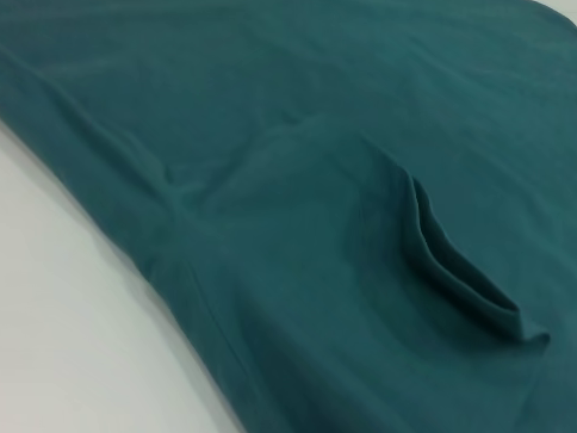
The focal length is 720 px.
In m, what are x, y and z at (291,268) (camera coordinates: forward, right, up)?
(0.311, 0.001, -0.023)

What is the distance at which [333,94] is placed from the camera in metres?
0.447

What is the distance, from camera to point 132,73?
0.418 m

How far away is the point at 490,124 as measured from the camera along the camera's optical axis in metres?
0.456

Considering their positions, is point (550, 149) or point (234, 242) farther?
point (550, 149)

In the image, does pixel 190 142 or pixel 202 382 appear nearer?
pixel 202 382

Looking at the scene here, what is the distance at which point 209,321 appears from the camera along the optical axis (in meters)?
0.281

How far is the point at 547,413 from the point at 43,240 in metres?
0.213

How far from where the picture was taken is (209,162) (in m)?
0.363

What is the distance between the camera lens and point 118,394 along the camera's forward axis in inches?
9.86

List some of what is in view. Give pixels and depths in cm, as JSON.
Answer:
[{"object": "blue shirt", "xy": [461, 277], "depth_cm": 29.6}]

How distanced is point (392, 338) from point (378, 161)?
0.300 ft

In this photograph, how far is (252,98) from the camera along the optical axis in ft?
1.389

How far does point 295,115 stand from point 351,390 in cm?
19.8

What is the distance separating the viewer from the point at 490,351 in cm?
29.6

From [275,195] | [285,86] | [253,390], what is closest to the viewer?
[253,390]

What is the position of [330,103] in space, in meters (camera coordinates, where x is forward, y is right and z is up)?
(0.438, 0.025, 0.068)

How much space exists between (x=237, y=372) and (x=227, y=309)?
0.030m
